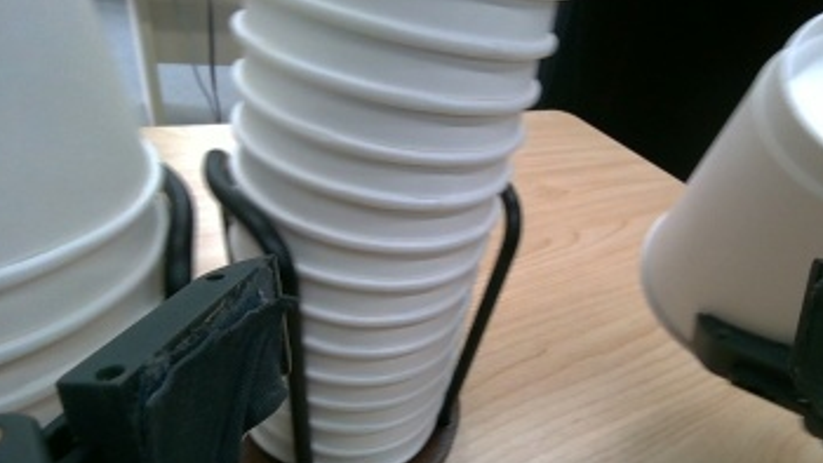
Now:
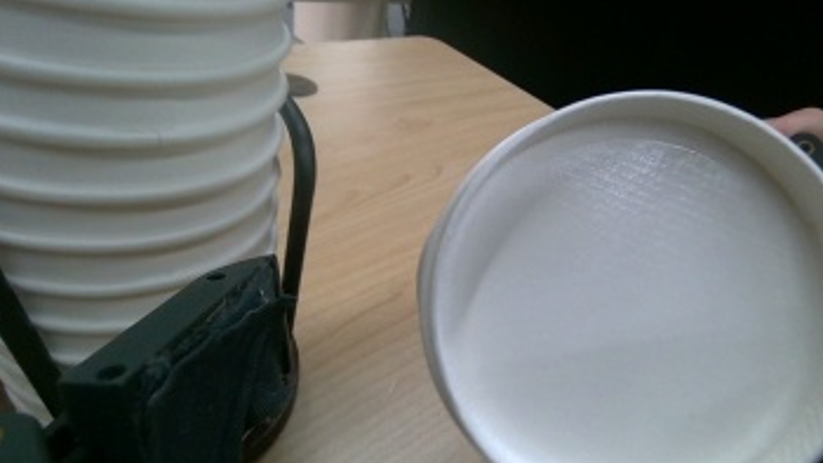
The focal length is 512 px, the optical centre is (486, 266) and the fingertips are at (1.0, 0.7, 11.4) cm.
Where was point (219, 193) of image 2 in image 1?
[454, 251]
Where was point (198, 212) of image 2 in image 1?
[437, 266]
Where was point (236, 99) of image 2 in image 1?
[487, 175]
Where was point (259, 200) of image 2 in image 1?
[473, 259]
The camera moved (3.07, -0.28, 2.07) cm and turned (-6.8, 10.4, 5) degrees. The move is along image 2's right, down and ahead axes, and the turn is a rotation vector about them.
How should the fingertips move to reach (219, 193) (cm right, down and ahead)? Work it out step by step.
Same point in image 1: (454, 251)
Lens distortion: small
Corrected for the turn = (454, 251) rotated by (6.8, -10.4, -5) degrees = (354, 195)
Shift in x = 354 - 219 = 135 px
Pixels from centre = 354 - 486 = -132 px
Depth = (focal length × move right - pixels from centre × move ahead) / shift = (512 × 3.07 - (-132) × 2.07) / 135 = (1571.84 - (-273.24)) / 135 = 1845.08 / 135 = 13.7 cm
Right of the camera = (x - centre x) × depth / focal length = (219 - 486) × 13.7 / 512 = -7.1 cm
Down from the camera = (y - centre y) × depth / focal length = (193 - 266) × 13.7 / 512 = -2.0 cm
Offset = (right, down, depth) - fingertips = (-7.1, -2.0, 13.7) - (1.0, 0.7, 11.4) = (-8.1, -2.7, 2.3) cm
If I closed now, would that point be between the fingertips? no
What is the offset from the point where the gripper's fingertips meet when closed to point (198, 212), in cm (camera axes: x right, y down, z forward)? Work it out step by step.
Same point in image 1: (437, 266)
Lens distortion: small
Corrected for the turn = (437, 266) rotated by (6.8, -10.4, -5) degrees = (337, 212)
Shift in x = 337 - 198 = 139 px
Pixels from centre = 337 - 486 = -149 px
Depth = (focal length × move right - pixels from centre × move ahead) / shift = (512 × 3.07 - (-149) × 2.07) / 139 = (1571.84 - (-308.43)) / 139 = 1880.27 / 139 = 13.5 cm
Right of the camera = (x - centre x) × depth / focal length = (198 - 486) × 13.5 / 512 = -7.6 cm
Down from the camera = (y - centre y) × depth / focal length = (212 - 266) × 13.5 / 512 = -1.4 cm
Offset = (right, down, depth) - fingertips = (-7.6, -1.4, 13.5) - (1.0, 0.7, 11.4) = (-8.6, -2.1, 2.1) cm
If I closed now, would that point be between the fingertips? no
